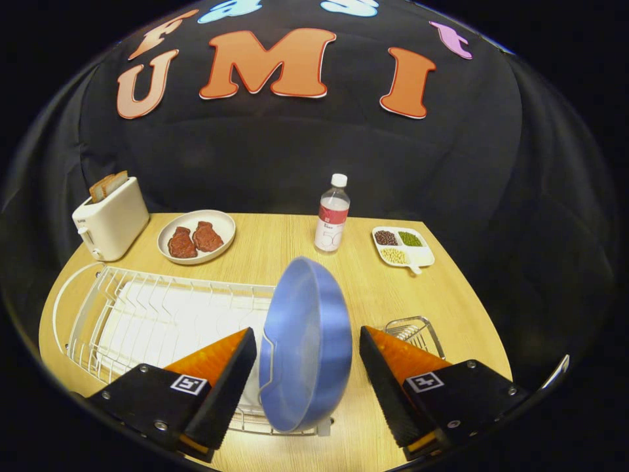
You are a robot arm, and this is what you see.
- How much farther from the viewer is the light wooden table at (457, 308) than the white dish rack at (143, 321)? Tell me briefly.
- Just about 9.9 cm.
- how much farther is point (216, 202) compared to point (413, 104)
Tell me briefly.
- Close to 18.2 cm.
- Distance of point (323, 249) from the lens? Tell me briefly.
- Depth: 45.3 cm.
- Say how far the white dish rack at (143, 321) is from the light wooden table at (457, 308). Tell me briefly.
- approx 59.2 cm
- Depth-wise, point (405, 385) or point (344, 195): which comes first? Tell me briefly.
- The closer one is point (405, 385).
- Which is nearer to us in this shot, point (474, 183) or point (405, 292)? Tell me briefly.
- The closer one is point (405, 292).
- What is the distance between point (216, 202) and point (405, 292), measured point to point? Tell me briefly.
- approx 60.7 cm
